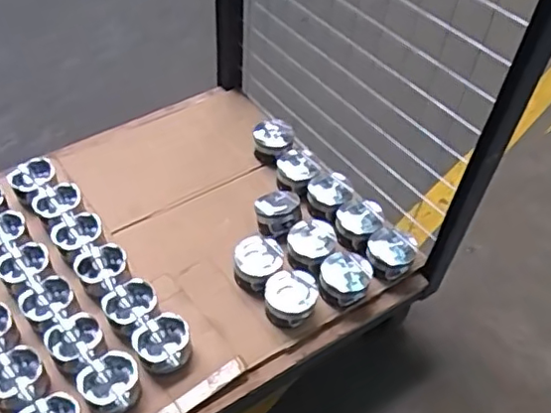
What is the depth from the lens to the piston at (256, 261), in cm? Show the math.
Edge pixels: (256, 235), (256, 294)
Physical span across the view: about 10.3 cm
Span in pixels = 294 - 235 = 59 px
Focal length: about 600 px
Distance from the camera = focal length * physical span / span in pixels = 600 * 10.3 / 59 = 104.7 cm
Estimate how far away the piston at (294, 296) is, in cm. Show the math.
Edge pixels: (291, 270), (291, 328)
Physical span across the view: about 9.9 cm
Span in pixels = 328 - 270 = 58 px
Distance from the camera = focal length * physical span / span in pixels = 600 * 9.9 / 58 = 102.4 cm
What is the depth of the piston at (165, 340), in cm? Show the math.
Edge pixels: (161, 313), (161, 376)
Physical span across the view: about 10.0 cm
Span in pixels = 376 - 313 = 63 px
Distance from the camera = focal length * physical span / span in pixels = 600 * 10.0 / 63 = 95.2 cm
